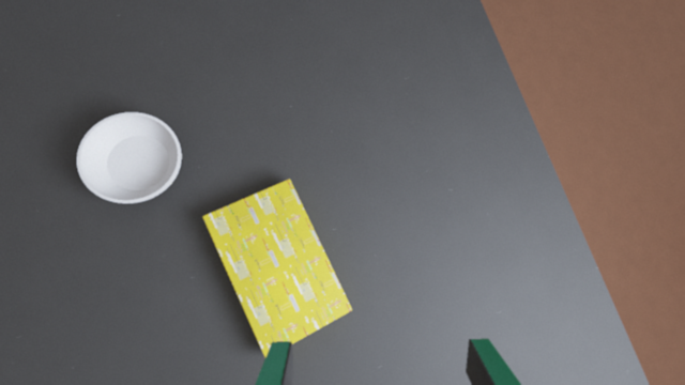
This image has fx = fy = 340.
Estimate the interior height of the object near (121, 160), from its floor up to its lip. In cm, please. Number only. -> 2.3
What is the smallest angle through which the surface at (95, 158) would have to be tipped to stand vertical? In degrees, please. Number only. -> 44
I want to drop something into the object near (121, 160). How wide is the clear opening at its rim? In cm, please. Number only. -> 9.8
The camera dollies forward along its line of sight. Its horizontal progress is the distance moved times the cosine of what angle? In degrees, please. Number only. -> 75
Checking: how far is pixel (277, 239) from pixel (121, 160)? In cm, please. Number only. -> 20.3
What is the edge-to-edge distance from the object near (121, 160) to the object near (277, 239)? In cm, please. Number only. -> 5.0
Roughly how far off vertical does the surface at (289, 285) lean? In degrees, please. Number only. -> 90
